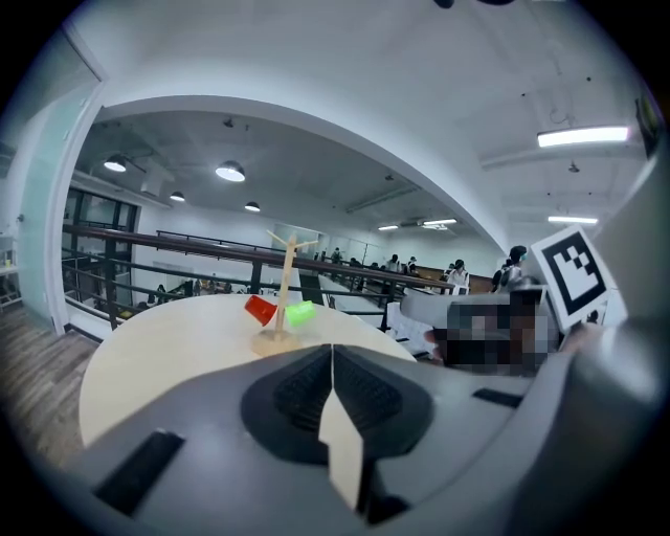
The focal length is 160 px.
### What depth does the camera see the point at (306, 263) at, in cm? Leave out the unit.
118.6

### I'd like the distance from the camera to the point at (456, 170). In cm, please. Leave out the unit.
182.1

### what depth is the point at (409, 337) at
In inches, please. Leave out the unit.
43.6

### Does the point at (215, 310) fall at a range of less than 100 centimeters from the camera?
yes

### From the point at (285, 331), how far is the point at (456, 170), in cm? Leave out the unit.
298.1

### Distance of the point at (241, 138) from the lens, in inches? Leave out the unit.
100.6

